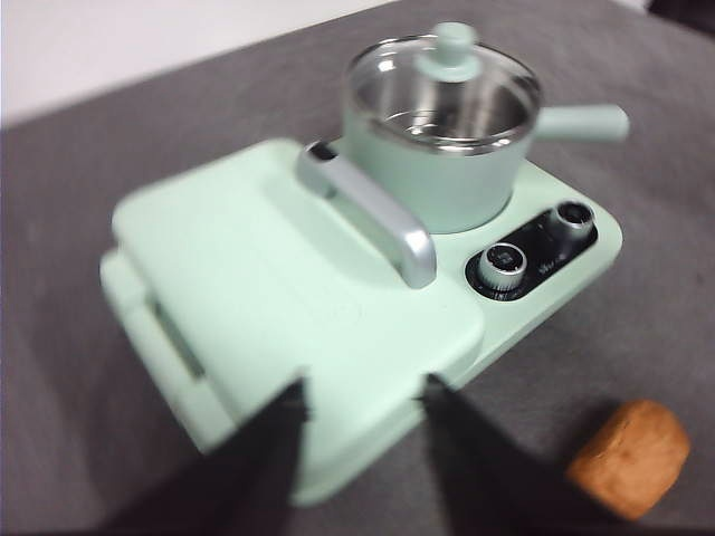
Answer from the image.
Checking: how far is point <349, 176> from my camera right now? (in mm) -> 356 millimeters
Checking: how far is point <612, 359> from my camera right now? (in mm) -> 410 millimeters
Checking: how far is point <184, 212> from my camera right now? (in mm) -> 382 millimeters
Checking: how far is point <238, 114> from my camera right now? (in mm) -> 614 millimeters
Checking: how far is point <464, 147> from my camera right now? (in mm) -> 351 millimeters
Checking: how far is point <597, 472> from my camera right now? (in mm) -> 315 millimeters
